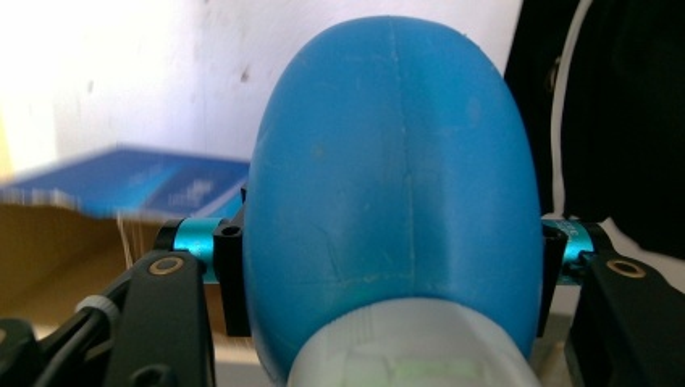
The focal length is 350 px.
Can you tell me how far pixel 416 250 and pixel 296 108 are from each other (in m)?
0.037

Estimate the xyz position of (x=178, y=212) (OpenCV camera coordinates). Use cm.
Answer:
(-11.3, 1.3, 24.1)

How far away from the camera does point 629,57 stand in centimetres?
37.5

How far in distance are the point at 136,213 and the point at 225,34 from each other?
0.198 m

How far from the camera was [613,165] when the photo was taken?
1.420ft

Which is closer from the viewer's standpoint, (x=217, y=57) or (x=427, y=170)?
(x=427, y=170)

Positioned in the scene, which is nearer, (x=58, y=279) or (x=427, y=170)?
(x=427, y=170)

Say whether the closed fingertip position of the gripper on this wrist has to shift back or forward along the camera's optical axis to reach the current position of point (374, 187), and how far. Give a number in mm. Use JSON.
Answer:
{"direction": "back", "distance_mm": 47}

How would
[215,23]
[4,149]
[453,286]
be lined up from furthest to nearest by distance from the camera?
[4,149] → [215,23] → [453,286]

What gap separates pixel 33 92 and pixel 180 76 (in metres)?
0.150

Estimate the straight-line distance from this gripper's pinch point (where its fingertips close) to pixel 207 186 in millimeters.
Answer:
219

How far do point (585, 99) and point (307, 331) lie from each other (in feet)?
1.604

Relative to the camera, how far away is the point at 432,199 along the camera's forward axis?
66mm

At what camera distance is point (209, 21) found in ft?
1.086

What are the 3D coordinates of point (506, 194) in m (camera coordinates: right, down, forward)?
(0.032, 0.000, 0.069)

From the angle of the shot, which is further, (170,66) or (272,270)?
(170,66)

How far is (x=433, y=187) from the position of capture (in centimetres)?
6.6

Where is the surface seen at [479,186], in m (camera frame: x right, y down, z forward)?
(0.026, -0.001, 0.068)

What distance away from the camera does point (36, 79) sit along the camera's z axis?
0.346 metres

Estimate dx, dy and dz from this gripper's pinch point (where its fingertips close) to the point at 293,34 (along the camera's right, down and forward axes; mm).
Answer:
(-57, -161, 223)

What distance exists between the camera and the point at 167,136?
1.207ft

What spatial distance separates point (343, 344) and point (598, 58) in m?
0.482

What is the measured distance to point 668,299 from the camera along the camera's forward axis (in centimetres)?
6.6

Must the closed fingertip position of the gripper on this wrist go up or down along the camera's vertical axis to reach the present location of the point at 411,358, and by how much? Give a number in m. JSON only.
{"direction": "down", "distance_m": 0.017}

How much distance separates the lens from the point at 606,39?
1.265ft

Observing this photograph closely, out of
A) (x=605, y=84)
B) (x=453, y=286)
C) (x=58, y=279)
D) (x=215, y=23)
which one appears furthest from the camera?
(x=605, y=84)

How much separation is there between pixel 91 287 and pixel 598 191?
57.6cm
